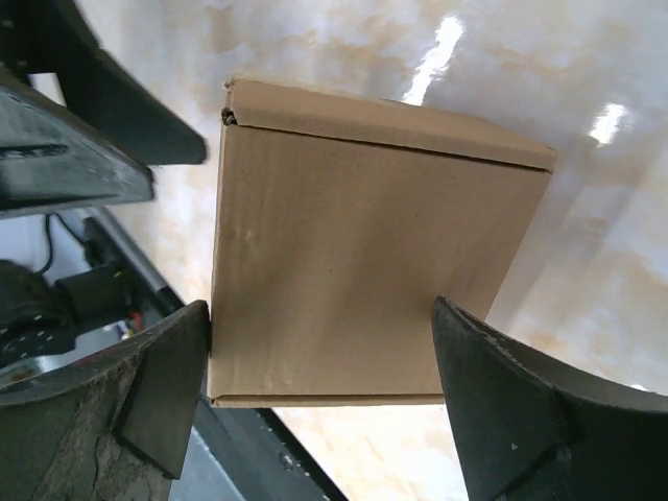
In the pointing direction, the distance still to close between the jaws and the box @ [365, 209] is 1.1 cm.
The left/right gap between the gripper fingers and the box measures 1.4 cm to the right.
